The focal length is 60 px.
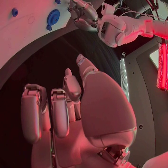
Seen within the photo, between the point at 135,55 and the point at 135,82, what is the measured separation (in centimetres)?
115.5

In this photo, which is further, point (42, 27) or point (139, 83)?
point (139, 83)

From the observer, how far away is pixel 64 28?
39.5cm

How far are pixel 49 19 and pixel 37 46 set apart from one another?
160 mm

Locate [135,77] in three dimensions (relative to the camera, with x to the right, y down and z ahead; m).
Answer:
(1.574, -0.152, 1.578)

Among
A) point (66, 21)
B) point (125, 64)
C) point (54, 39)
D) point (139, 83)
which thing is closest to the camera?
point (66, 21)

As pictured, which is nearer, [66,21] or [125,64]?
[66,21]

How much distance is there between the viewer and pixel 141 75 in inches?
55.75

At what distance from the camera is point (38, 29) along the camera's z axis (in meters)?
0.179

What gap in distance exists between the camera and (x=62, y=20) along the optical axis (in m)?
0.277

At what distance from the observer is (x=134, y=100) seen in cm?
129.6

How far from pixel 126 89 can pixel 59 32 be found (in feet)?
6.450

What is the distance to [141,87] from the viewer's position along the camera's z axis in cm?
129.0

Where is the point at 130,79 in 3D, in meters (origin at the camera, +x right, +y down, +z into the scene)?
(1.463, -0.097, 1.687)

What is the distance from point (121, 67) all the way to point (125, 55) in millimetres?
645

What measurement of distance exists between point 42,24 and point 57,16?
65 mm

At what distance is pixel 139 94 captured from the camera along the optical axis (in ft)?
4.098

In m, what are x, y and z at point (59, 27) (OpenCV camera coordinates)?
(-0.147, -0.268, 0.310)

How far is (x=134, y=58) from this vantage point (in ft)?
6.333

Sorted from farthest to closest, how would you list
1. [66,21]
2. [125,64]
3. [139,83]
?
[125,64], [139,83], [66,21]

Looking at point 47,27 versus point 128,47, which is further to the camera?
point 128,47

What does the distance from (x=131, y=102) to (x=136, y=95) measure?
0.204 meters

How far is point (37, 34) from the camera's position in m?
0.198
